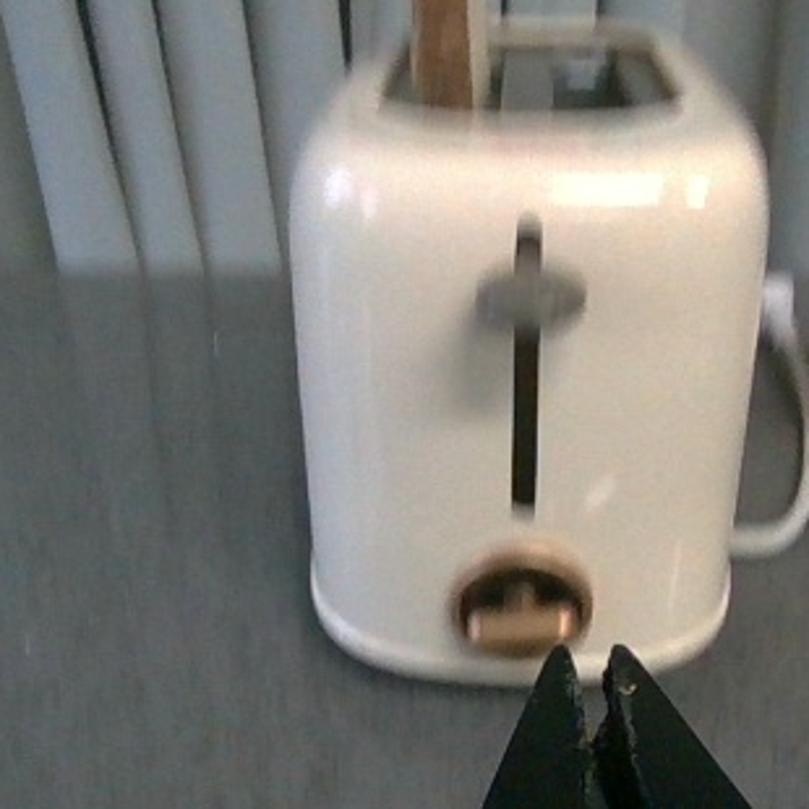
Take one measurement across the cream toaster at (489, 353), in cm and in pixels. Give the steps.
Physical size ~ 12.0 cm
Edges: (298, 353), (752, 353)
Size in the image = 752 - 298 = 454 px
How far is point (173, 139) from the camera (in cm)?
61.8
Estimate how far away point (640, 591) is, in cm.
29.7
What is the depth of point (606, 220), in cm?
24.4
